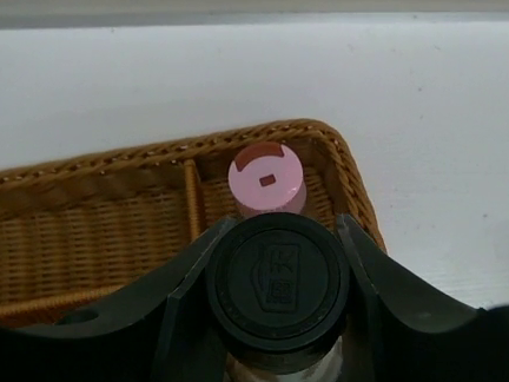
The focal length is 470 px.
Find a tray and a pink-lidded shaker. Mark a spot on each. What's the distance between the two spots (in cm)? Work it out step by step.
Tray: pixel (57, 234), depth ≈ 37.8 cm
Pink-lidded shaker: pixel (266, 175), depth ≈ 28.8 cm
Offset across the image ≈ 18.6 cm
Depth offset = 37.8 - 28.8 = 9.0 cm
Straight-line distance = sqrt(offset across the image^2 + depth offset^2) = sqrt(18.6^2 + 9.0^2) = 20.7 cm
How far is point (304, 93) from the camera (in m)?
0.452
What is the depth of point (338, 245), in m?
0.100
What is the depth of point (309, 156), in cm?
39.0
